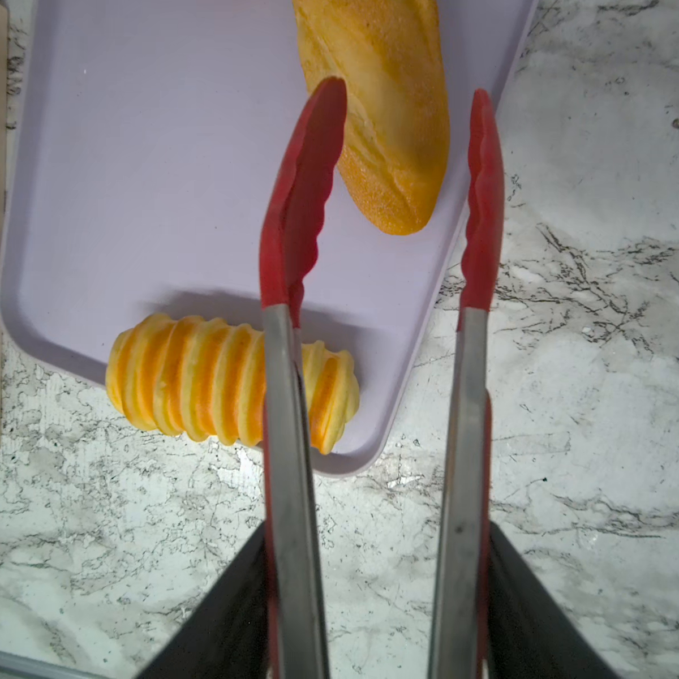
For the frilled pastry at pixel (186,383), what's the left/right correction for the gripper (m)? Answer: left by 0.102 metres
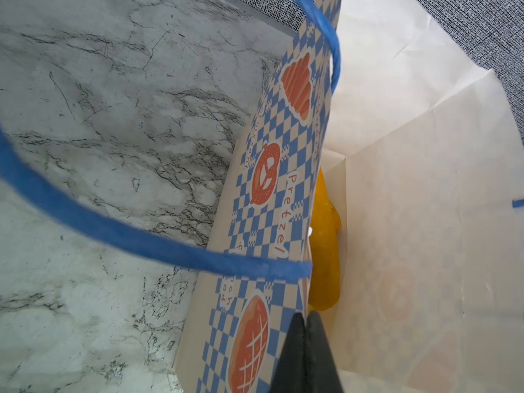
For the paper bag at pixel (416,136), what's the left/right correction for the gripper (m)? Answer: right by 0.122 metres
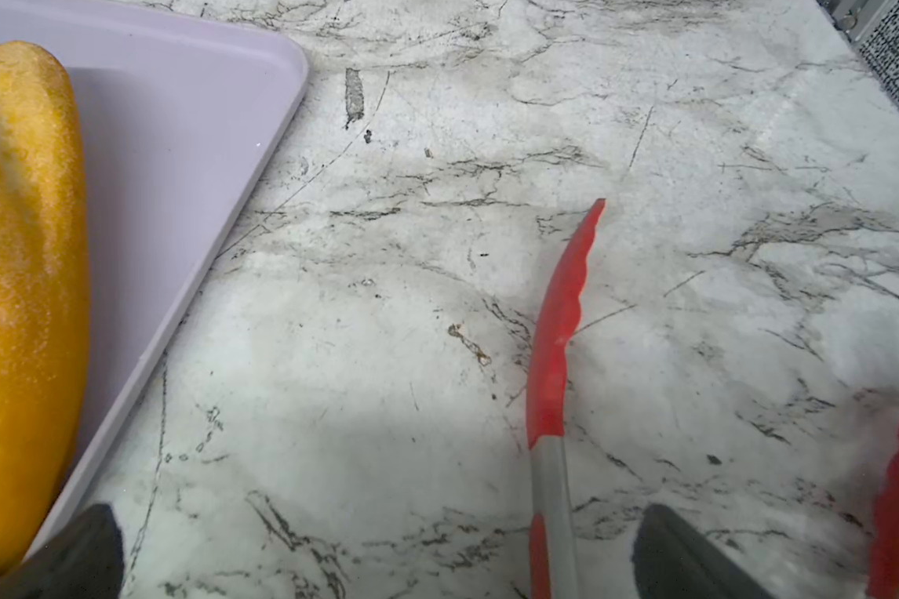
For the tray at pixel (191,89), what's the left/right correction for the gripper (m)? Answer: left by 0.093 metres
